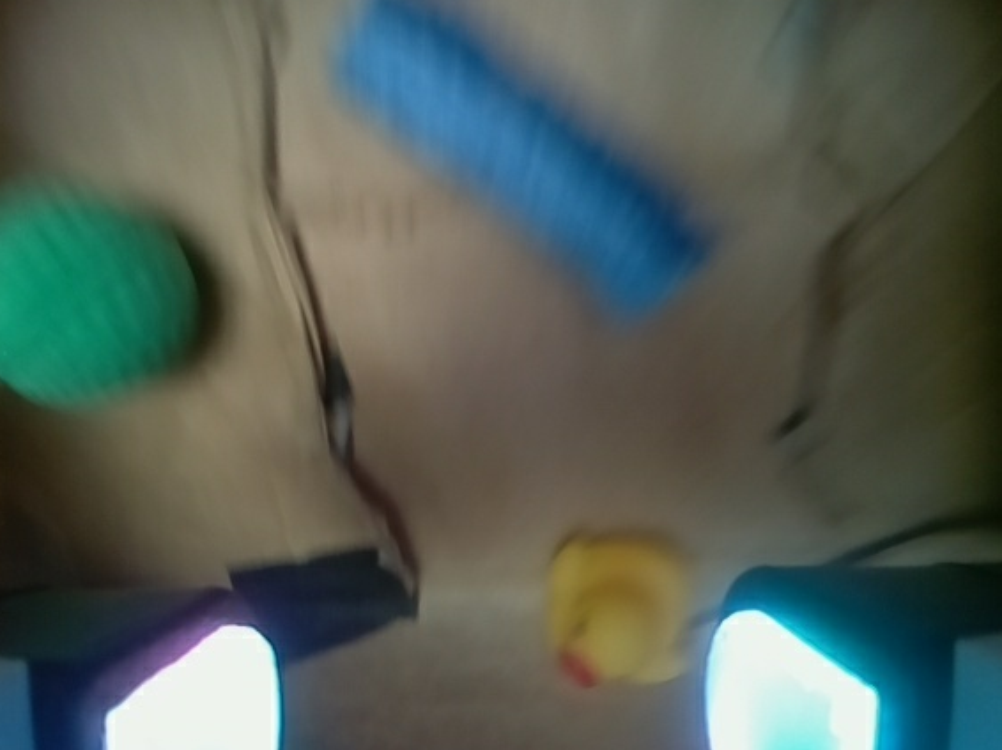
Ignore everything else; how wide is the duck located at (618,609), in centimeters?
About 3.6 centimeters.

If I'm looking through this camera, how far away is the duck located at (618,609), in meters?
That's 0.149 meters.

